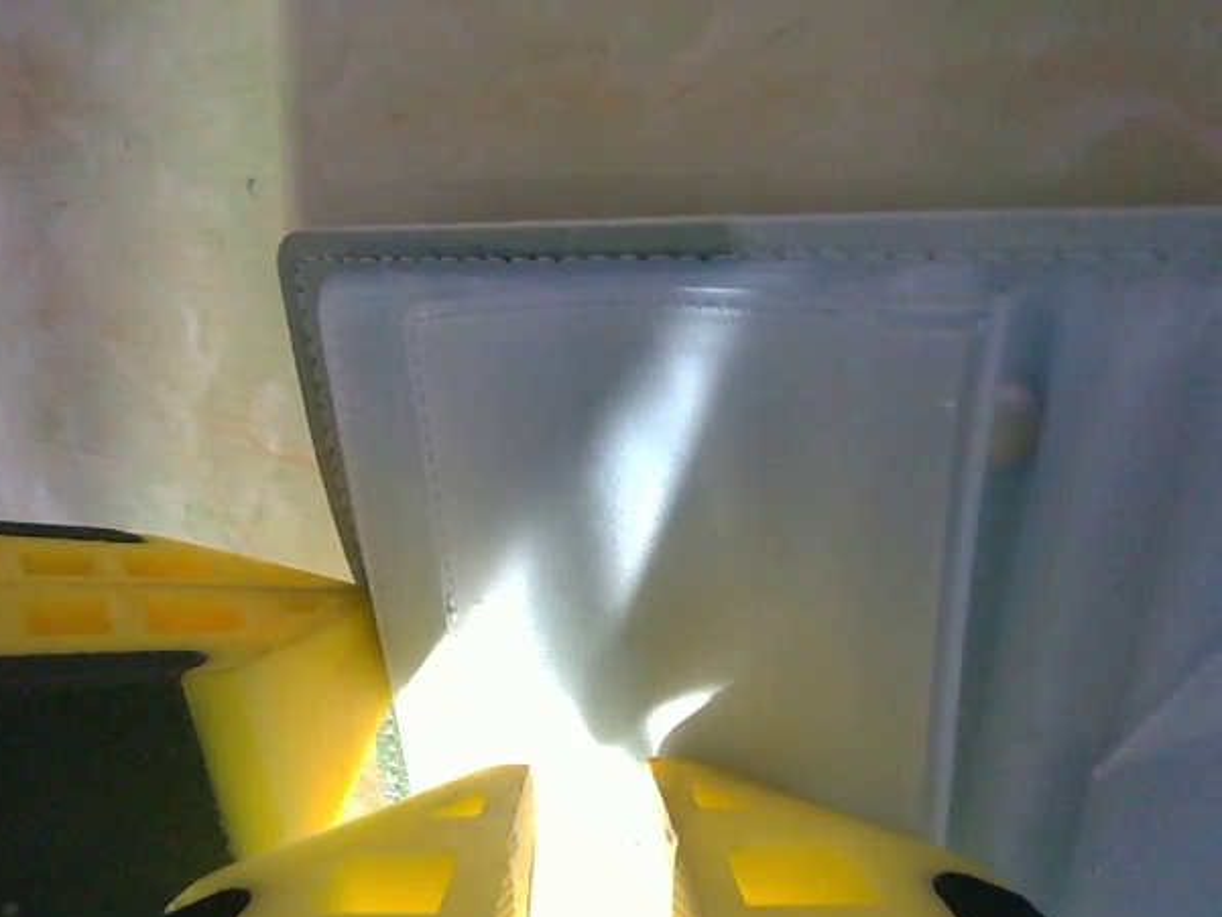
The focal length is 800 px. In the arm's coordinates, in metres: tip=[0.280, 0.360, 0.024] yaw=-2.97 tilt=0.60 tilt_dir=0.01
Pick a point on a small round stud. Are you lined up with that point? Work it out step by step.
Small round stud: pixel (1015, 417)
Where the gripper would land if lowered straight down: (621, 767)
Gap right in the image: about 0.037 m
Gap up in the image: about 0.049 m
Image right, in the arm's axes = (cos(yaw), sin(yaw)) = (cos(-2.97), sin(-2.97)) = (-0.985, -0.171)
Image up, in the arm's axes = (-sin(yaw), cos(yaw)) = (0.171, -0.985)
Move = gap right * image right + gap up * image up = 0.037 * (-0.985, -0.171) + 0.049 * (0.171, -0.985) = (-0.028, -0.055) m
Goal = tip + move = (0.280, 0.360) + (-0.028, -0.055) = (0.252, 0.305) m
Length of the move = sqrt((-0.028)^2 + (-0.055)^2) = 0.062 m
Lined up (within 0.02 m)? 0.062 >= 0.02, so no
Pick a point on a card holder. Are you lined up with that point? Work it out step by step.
Card holder: pixel (694, 468)
Where the gripper would land if lowered straight down: (621, 767)
Gap right in the image: about 0.010 m
Gap up in the image: about 0.041 m
Image right, in the arm's axes = (cos(yaw), sin(yaw)) = (cos(-2.97), sin(-2.97)) = (-0.985, -0.171)
Image up, in the arm's axes = (-sin(yaw), cos(yaw)) = (0.171, -0.985)
Move = gap right * image right + gap up * image up = 0.010 * (-0.985, -0.171) + 0.041 * (0.171, -0.985) = (-0.003, -0.042) m
Goal = tip + move = (0.280, 0.360) + (-0.003, -0.042) = (0.277, 0.318) m
Length of the move = sqrt((-0.003)^2 + (-0.042)^2) = 0.042 m
Lined up (within 0.02 m)? 0.042 >= 0.02, so no
